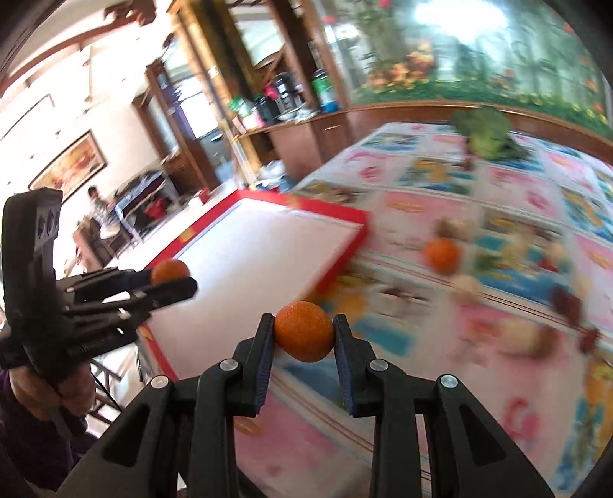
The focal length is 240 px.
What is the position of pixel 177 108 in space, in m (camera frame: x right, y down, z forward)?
(-1.894, -2.262, 2.631)

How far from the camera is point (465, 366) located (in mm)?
125

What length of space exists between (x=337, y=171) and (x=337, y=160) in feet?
0.159

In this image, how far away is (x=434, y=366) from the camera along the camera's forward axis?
0.445 ft

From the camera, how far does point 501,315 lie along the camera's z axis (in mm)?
137

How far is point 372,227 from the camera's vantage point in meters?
0.273

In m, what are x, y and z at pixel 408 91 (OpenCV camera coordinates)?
(0.578, -0.924, 0.962)

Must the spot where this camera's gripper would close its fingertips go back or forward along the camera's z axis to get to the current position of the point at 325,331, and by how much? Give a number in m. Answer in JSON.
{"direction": "back", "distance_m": 0.023}

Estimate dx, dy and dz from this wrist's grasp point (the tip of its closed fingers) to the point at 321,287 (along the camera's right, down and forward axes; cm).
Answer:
(1.4, -1.3, 7.2)

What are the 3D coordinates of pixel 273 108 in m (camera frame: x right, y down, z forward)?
(-0.225, -1.101, 1.473)

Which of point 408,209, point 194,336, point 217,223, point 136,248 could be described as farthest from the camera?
point 136,248

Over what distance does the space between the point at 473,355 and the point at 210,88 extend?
245.0cm

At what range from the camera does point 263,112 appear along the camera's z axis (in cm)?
145.2

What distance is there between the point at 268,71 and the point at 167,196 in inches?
114.59

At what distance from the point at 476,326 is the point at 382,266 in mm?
109

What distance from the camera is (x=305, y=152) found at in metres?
1.509

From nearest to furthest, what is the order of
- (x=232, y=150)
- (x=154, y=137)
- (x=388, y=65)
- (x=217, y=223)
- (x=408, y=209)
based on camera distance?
(x=408, y=209) < (x=217, y=223) < (x=388, y=65) < (x=232, y=150) < (x=154, y=137)

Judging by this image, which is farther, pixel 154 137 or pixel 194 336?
pixel 154 137

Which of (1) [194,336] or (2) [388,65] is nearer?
(1) [194,336]

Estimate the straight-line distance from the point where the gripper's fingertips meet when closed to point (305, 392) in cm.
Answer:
6.7

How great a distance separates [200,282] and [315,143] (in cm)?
137.4

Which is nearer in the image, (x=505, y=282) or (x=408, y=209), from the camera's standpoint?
(x=505, y=282)

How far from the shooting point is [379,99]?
1.113m

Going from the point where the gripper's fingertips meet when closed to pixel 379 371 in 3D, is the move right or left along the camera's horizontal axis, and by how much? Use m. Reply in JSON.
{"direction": "right", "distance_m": 0.025}

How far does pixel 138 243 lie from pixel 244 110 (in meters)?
2.695

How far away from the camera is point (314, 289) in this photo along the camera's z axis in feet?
0.633

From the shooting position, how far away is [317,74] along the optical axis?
1136 mm
